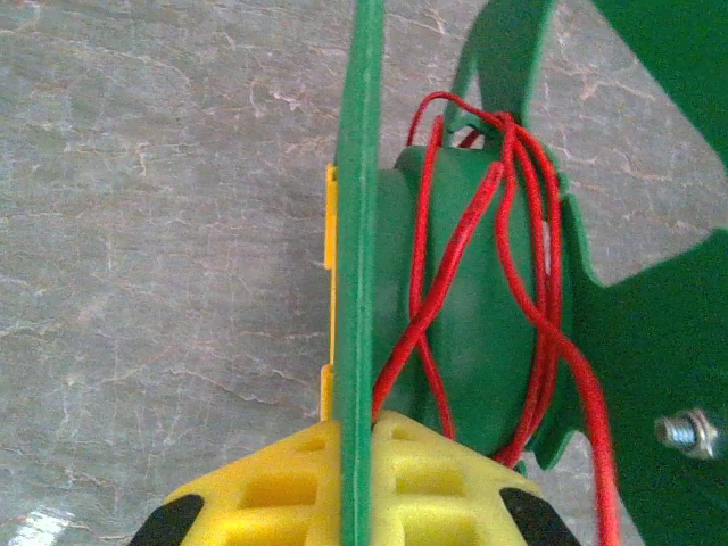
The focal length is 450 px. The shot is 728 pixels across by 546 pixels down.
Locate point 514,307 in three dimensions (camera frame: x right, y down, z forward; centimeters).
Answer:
(4.4, 0.9, 12.5)

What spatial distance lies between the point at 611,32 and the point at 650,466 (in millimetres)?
419

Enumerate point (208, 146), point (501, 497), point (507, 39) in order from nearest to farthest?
point (501, 497) < point (507, 39) < point (208, 146)

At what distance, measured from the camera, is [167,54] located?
1.001 feet

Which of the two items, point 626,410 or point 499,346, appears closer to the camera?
point 626,410

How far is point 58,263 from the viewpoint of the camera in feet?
0.916

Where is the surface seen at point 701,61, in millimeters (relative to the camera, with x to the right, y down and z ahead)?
(65, -41, 85)

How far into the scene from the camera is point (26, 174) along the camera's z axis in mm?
280

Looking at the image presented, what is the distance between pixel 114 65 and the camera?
297mm

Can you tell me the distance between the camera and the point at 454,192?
0.128 m

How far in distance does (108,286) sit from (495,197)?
0.832 feet

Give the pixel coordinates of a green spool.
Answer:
[455, 296]

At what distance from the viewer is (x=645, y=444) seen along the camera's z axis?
0.311 ft

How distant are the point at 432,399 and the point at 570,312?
46 mm

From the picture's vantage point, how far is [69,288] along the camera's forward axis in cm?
27.9

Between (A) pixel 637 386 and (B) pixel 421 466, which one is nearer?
(B) pixel 421 466

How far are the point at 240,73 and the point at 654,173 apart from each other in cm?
35.0

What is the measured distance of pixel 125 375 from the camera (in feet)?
0.923
